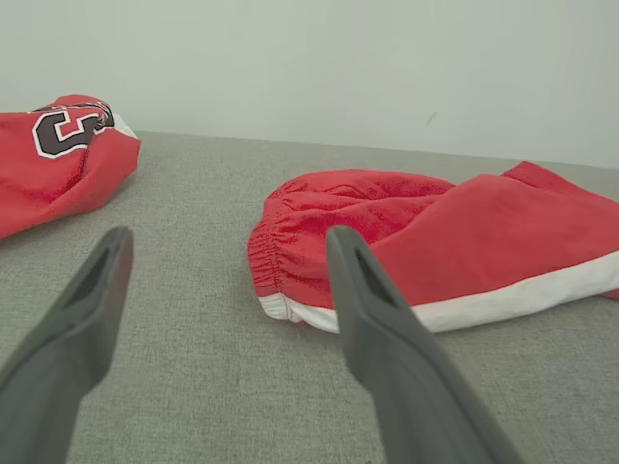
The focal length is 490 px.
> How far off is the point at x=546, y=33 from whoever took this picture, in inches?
Close to 25.2 inches.
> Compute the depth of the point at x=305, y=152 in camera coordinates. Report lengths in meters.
I'd estimate 0.468 meters.
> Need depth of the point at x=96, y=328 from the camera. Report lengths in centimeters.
It's about 7.9 centimeters away.
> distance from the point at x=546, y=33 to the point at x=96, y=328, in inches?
I get 27.6 inches.
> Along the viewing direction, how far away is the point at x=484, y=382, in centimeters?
26.5 centimeters.
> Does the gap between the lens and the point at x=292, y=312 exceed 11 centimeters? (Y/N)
Y
